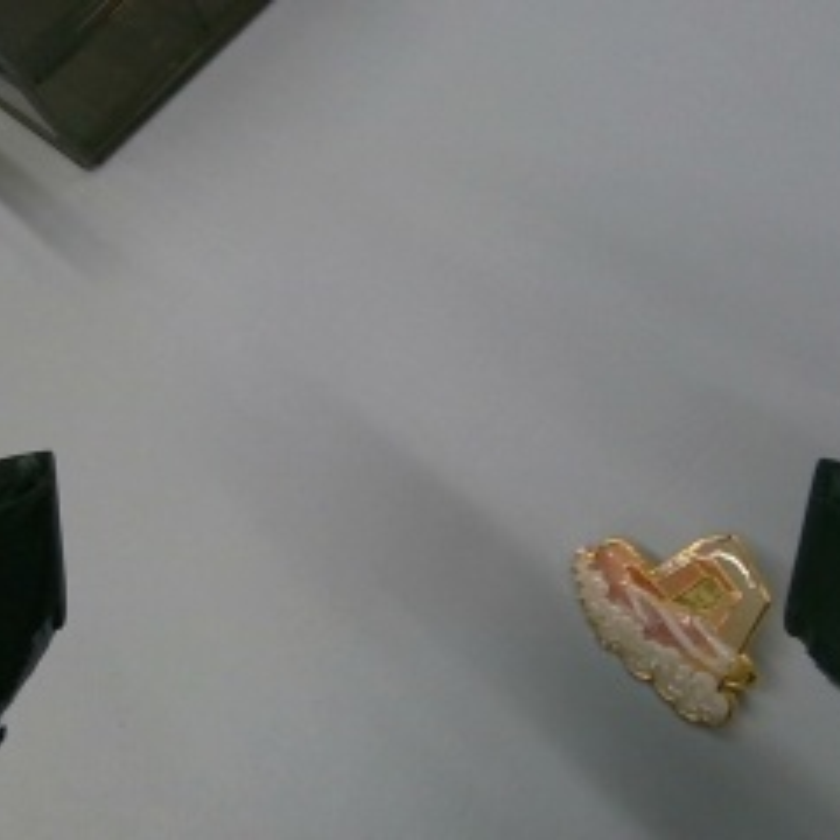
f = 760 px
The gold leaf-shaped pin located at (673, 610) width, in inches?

1.1in

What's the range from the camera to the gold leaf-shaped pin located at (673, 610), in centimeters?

14.0cm

